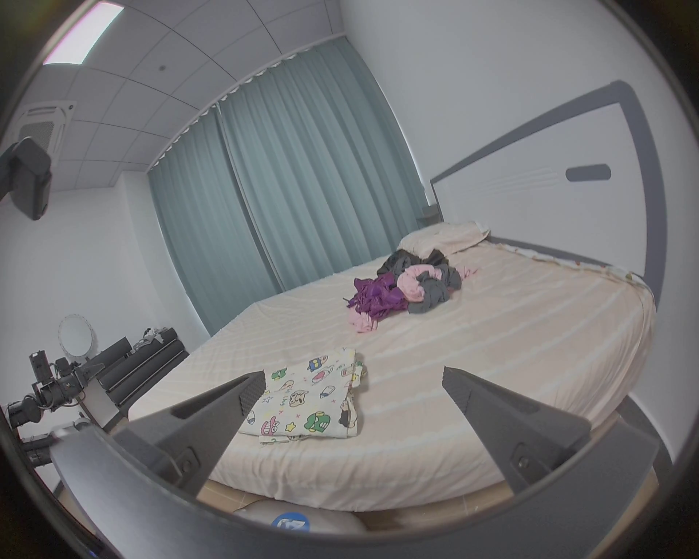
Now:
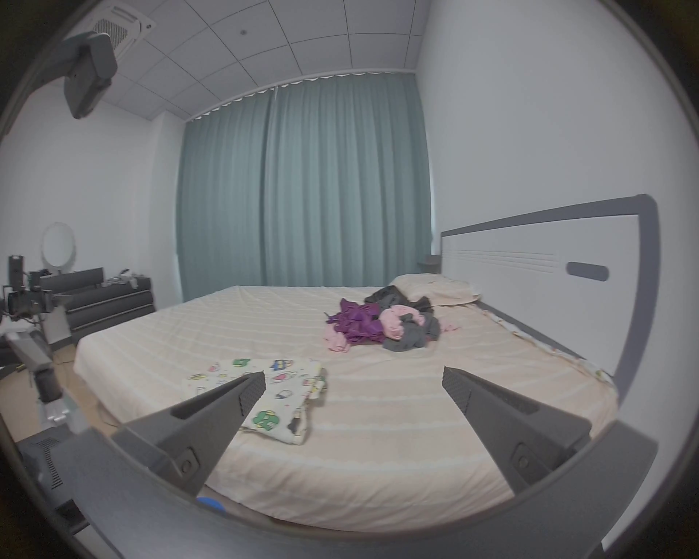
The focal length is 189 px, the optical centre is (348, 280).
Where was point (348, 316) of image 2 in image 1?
[366, 294]
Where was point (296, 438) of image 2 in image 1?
[350, 430]
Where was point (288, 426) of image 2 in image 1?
[340, 421]
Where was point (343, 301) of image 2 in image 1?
[357, 281]
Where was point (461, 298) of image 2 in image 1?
[471, 239]
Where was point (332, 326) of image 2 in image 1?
[354, 309]
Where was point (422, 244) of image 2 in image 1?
[415, 199]
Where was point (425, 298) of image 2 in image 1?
[436, 251]
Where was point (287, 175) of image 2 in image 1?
[260, 180]
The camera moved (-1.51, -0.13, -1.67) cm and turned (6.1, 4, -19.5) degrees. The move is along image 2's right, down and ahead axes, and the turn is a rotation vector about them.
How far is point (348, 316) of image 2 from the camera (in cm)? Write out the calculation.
Match in image 1: (366, 294)
Lens distortion: small
Corrected for the turn = (366, 294) rotated by (-6.1, -4, 19.5) degrees = (344, 317)
Parallax in x = 344 − 348 = -4 px, too small to triangulate
Depth by eye ≈ 70.5 cm
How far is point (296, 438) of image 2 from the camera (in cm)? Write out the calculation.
Match in image 1: (350, 430)
Lens distortion: too large to triangulate
Depth by eye ≈ 25.4 cm
